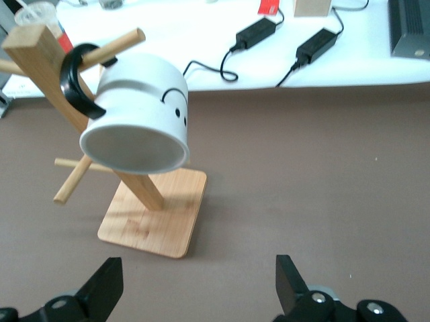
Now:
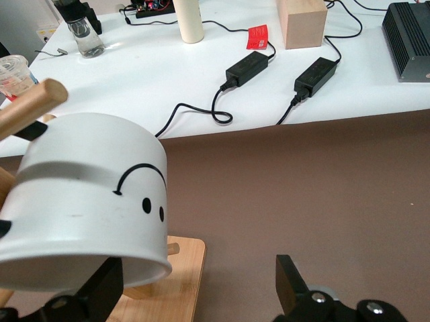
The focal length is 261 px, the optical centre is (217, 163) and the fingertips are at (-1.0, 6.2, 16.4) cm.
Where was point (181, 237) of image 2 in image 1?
[188, 169]
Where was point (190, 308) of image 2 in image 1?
[192, 219]
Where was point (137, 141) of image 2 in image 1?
[173, 74]
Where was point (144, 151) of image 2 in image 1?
[177, 82]
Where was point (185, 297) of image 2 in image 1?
[188, 212]
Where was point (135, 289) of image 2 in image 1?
[152, 198]
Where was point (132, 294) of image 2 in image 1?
[148, 204]
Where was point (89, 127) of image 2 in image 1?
[144, 61]
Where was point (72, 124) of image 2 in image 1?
[135, 59]
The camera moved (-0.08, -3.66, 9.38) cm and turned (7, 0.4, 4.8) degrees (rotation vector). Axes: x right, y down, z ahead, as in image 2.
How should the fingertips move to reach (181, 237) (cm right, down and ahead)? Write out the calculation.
Match in image 1: (188, 169)
Lens distortion: small
Corrected for the turn = (188, 169) rotated by (-7, -0.4, -4.8) degrees = (188, 204)
Parallax in y = 204 - 237 = -33 px
Pixels from centre = 204 - 163 = 41 px
Depth = (focal length · move down - pixels from centre · move ahead) / parallax = (261 · (-3.66) - 41 · 9.38) / (-33) = (-955.26 - 384.58) / (-33) = -1339.84 / (-33) = 40.6 cm
Right of the camera = (x - centre x) · depth / focal length = (181 - 217) · 40.6 / 261 = -5.6 cm
Down from the camera = (y - centre y) · depth / focal length = (237 - 163) · 40.6 / 261 = 11.5 cm
From the fingertips = (right, down, depth) - fingertips = (-5.6, 11.5, 40.6) - (-1.0, 6.2, 16.4) = (-4.6, 5.3, 24.2) cm
Between the fingers? no
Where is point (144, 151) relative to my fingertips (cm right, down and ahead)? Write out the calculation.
Match in image 1: (177, 82)
Lens distortion: small
Corrected for the turn = (177, 82) rotated by (-7, -0.4, -4.8) degrees = (171, 119)
Parallax in y = 119 - 151 = -32 px
Pixels from centre = 119 - 163 = -44 px
Depth = (focal length · move down - pixels from centre · move ahead) / parallax = (261 · (-3.66) - (-44) · 9.38) / (-32) = (-955.26 - (-412.72)) / (-32) = -542.54 / (-32) = 17.0 cm
Right of the camera = (x - centre x) · depth / focal length = (144 - 217) · 17.0 / 261 = -4.8 cm
Down from the camera = (y - centre y) · depth / focal length = (151 - 163) · 17.0 / 261 = -0.8 cm
From the fingertips = (right, down, depth) - fingertips = (-4.8, -0.8, 17.0) - (-1.0, 6.2, 16.4) = (-3.8, -7.0, 0.6) cm
Between the fingers? no
